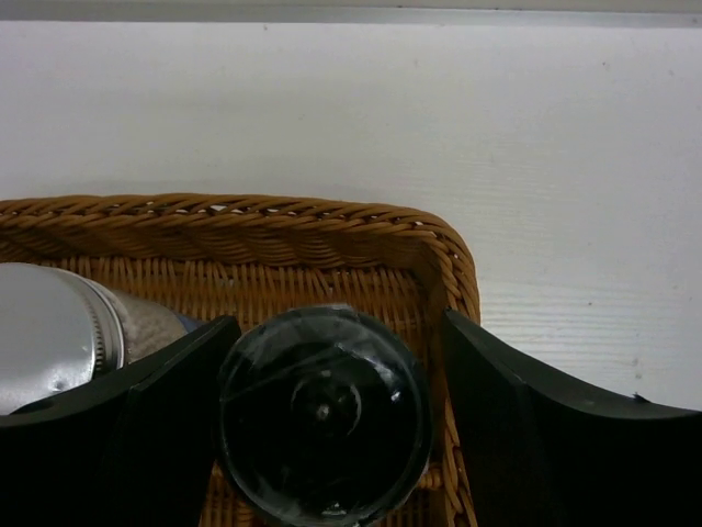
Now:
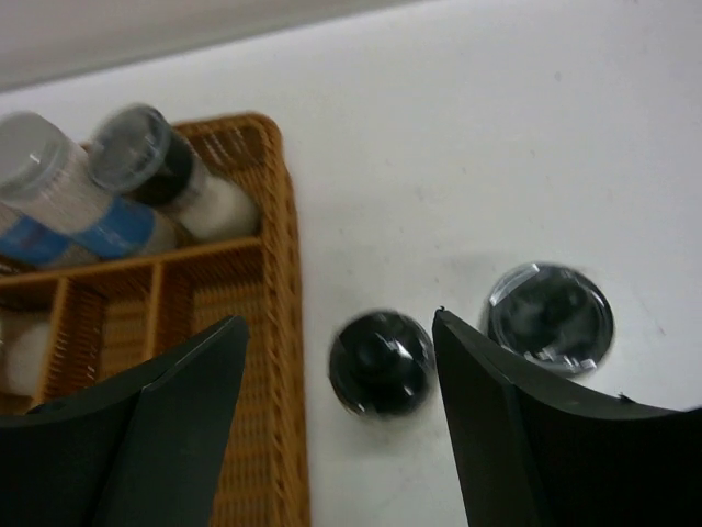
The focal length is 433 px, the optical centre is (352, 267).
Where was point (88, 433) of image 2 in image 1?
on the gripper
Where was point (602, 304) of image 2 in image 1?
out of view
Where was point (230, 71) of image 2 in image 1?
[344, 76]
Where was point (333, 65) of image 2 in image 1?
[510, 107]
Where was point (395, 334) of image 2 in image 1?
moved
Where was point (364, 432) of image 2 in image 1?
out of view
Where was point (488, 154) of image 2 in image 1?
out of view
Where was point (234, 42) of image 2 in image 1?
[350, 23]
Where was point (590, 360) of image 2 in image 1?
out of view
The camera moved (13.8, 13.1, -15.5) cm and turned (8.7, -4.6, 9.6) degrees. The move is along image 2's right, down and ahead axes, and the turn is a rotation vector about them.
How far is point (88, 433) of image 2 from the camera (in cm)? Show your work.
In image 1: it moves with the camera, so can't triangulate
Depth ≈ 6.1 cm
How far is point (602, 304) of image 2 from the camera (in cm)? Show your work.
In image 1: out of view, so can't triangulate
Depth ≈ 21.7 cm
